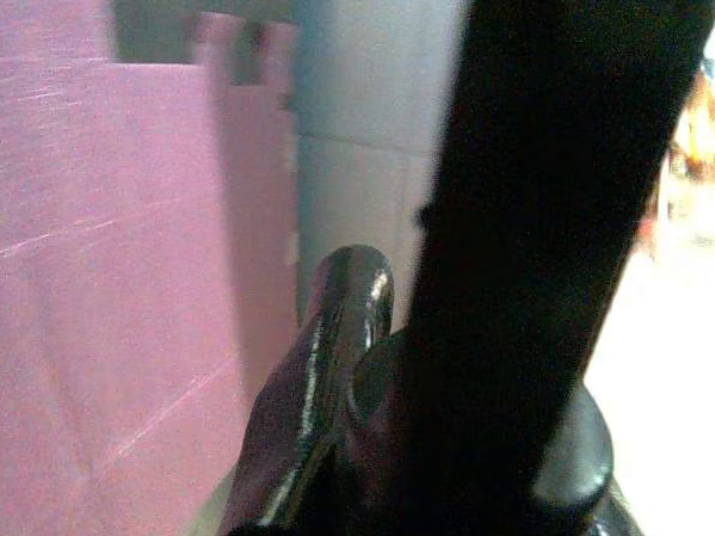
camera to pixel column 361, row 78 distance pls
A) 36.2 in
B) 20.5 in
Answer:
B) 20.5 in
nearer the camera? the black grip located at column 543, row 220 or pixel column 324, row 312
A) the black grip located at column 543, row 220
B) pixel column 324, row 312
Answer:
A) the black grip located at column 543, row 220
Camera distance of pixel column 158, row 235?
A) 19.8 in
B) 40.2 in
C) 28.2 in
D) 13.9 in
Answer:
D) 13.9 in
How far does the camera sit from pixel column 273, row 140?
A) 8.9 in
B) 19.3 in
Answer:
B) 19.3 in
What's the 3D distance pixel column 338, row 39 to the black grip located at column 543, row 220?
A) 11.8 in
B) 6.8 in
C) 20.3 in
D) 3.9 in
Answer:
C) 20.3 in
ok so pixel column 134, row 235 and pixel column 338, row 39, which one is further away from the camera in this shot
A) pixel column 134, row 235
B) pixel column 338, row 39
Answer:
B) pixel column 338, row 39
